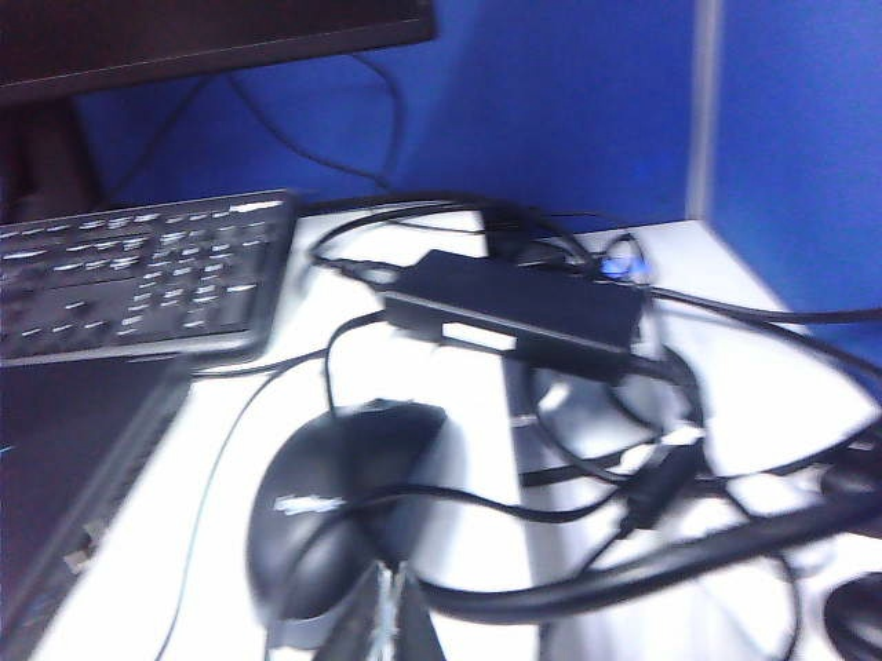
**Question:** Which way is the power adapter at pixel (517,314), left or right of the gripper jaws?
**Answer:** Confirmed: right.

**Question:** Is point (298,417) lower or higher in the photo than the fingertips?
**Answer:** Point (298,417) is higher in the photo.

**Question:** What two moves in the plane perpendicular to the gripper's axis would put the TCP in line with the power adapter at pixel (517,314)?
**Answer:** It's 1.5 inches to the right and 2.8 inches down in the gripper's frame.

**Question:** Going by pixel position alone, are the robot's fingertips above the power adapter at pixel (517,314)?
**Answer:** No.

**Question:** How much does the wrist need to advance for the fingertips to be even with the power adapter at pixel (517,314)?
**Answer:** It's 7.9 inches.

